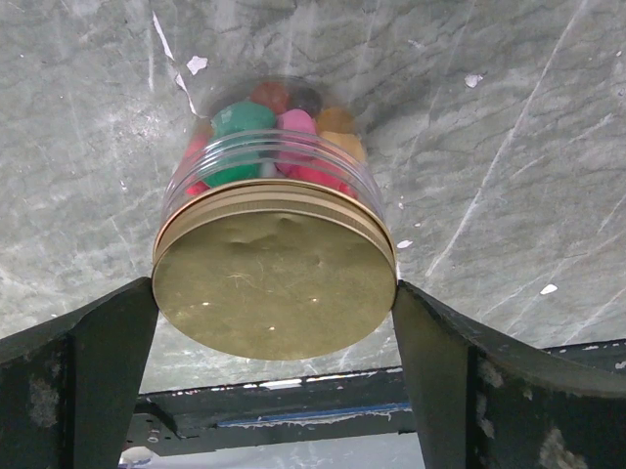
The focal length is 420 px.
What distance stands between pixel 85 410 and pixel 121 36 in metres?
0.134

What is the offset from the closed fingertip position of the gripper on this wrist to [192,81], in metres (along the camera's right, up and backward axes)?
(-0.036, 0.081, -0.022)

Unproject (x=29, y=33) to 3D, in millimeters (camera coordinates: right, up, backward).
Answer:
(-108, 77, -154)

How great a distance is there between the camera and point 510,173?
0.209m

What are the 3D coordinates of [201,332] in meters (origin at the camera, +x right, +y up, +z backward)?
(-0.040, -0.035, -0.149)

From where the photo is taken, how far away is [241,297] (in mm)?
139

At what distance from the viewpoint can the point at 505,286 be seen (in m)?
0.269

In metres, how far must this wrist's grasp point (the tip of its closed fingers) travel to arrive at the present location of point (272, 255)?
0.024

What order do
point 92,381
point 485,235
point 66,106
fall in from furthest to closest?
point 485,235, point 66,106, point 92,381

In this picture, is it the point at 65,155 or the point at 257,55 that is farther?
the point at 65,155

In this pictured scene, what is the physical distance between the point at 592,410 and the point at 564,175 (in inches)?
7.41

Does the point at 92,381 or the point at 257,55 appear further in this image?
the point at 257,55

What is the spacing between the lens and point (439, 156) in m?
0.201

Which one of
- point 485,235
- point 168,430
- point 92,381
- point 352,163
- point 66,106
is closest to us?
point 92,381

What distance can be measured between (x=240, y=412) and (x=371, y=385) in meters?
0.123

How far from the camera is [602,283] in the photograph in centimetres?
27.0

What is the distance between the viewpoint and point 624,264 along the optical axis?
25.8cm

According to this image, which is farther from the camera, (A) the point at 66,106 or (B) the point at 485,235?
(B) the point at 485,235

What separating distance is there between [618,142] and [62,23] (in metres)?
0.241

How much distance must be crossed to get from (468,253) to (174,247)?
7.04 inches

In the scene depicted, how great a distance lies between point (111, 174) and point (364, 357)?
22.0 centimetres

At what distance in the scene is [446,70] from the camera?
0.566ft

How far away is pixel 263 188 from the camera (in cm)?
12.3

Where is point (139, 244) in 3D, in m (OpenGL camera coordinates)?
(-0.098, -0.006, -0.233)

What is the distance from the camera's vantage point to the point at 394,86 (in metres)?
0.176

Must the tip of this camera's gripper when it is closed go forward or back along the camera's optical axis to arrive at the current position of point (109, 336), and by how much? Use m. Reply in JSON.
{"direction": "back", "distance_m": 0.044}

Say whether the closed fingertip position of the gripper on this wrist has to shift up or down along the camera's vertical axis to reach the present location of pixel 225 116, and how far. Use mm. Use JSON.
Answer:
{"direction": "up", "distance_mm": 67}
